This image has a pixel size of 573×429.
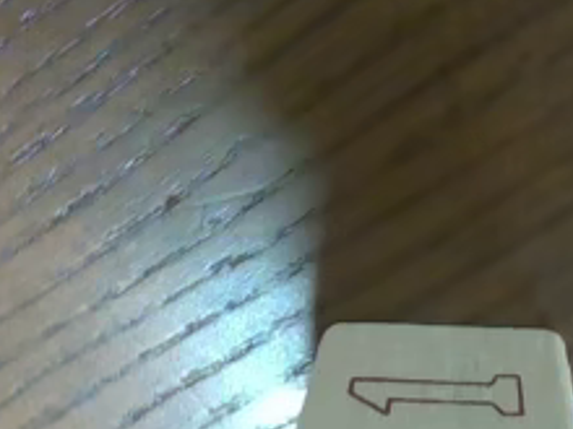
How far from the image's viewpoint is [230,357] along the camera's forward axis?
107 millimetres

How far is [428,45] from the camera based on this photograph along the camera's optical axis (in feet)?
0.284

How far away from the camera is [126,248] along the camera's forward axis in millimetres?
103

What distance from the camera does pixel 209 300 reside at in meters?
0.104

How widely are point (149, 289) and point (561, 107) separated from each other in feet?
0.174

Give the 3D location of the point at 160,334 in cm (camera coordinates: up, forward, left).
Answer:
(-1.5, 10.8, 1.5)

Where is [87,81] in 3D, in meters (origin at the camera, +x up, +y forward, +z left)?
(0.014, 0.096, 0.021)

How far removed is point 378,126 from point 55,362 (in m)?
0.053

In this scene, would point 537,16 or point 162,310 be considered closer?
point 537,16

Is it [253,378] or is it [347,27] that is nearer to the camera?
[347,27]

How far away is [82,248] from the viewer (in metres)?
0.104

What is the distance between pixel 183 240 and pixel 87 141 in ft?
0.050

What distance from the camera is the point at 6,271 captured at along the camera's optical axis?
0.108 m

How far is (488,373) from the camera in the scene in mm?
91

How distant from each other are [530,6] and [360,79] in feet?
0.062

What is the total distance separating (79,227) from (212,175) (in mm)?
18

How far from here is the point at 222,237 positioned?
0.330 ft

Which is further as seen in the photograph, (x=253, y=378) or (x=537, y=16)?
(x=253, y=378)

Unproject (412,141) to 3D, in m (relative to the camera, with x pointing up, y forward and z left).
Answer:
(0.008, 0.091, -0.014)

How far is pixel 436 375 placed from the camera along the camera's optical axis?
0.299 feet
